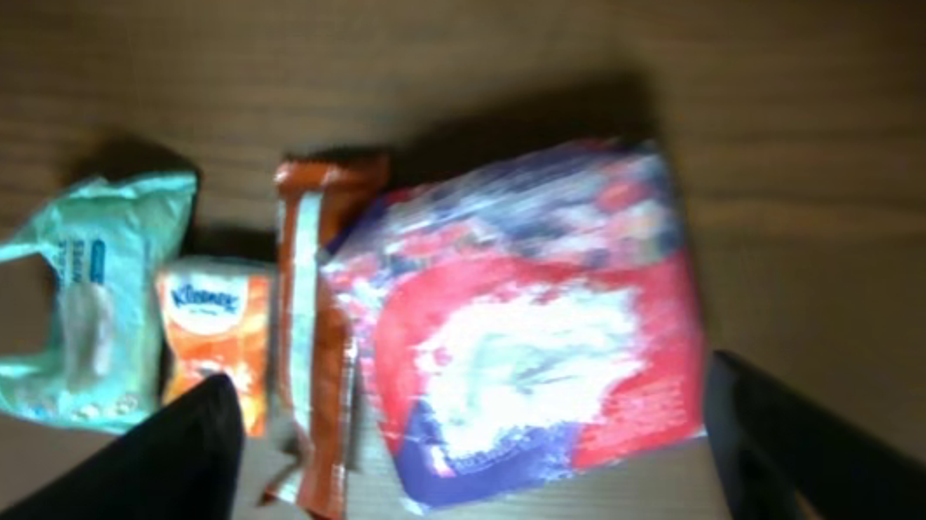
A crop window is centered on the teal packet at column 105, row 232. To re-center it on the orange packet at column 326, row 187, which way should it slide, left or right?
Right.
Should someone push the teal packet at column 105, row 232 leftward, as the camera sees it, to bring it within the gripper's reach?
No.
